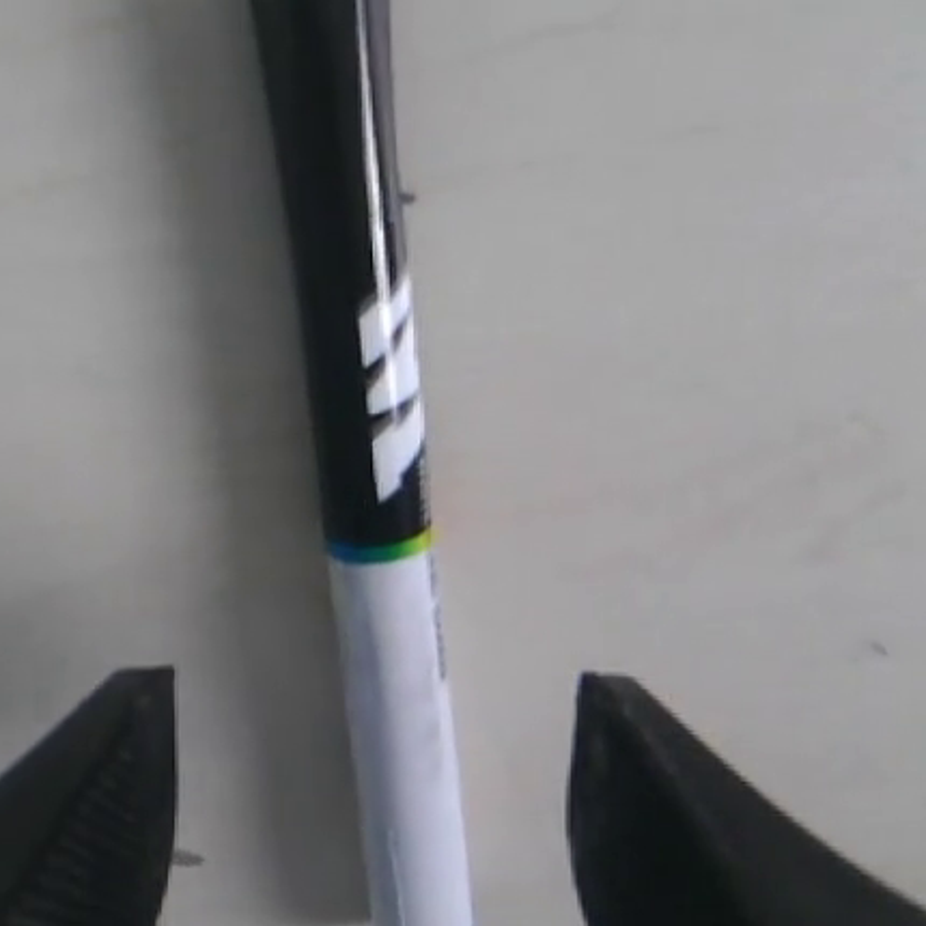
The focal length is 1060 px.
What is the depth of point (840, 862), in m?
0.082
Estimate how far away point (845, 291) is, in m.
0.147
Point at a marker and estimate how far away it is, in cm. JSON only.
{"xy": [397, 711], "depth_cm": 14.5}
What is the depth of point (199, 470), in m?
0.146
